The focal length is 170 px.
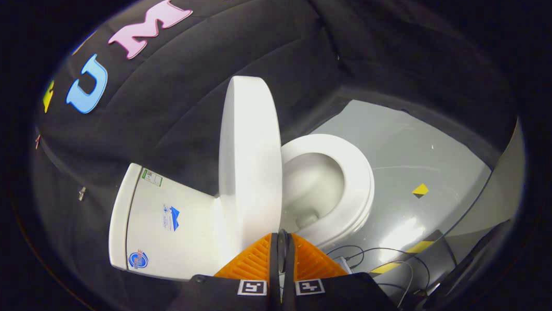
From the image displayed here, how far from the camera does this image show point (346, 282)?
0.055 meters

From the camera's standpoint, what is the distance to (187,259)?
0.278 metres

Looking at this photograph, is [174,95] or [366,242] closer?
[366,242]

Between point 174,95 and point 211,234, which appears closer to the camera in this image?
point 211,234

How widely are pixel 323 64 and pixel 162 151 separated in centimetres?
103.3

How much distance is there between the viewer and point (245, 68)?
684 mm

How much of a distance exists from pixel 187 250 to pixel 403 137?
100.0cm

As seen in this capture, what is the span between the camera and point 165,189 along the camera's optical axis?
15.80 inches

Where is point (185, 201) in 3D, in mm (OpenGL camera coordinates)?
(-266, -146, -430)

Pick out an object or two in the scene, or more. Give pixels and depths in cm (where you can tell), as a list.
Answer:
- seat ring [346,178]
- bowl [314,185]
- small yellow marker [420,189]: 49.8 cm
- grey floor [411,149]: 62.1 cm
- tank [167,222]: 32.1 cm

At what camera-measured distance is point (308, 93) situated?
91.6cm

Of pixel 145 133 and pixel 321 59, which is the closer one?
pixel 145 133

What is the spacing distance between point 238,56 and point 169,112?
16.59 inches

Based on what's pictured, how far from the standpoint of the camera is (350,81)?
0.944 meters

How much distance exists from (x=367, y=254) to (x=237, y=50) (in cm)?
108.1

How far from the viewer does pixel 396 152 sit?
2.154 ft

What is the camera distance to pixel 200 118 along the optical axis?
0.749 m

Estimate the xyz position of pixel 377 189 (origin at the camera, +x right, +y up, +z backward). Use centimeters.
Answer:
(42.0, -15.4, -60.0)
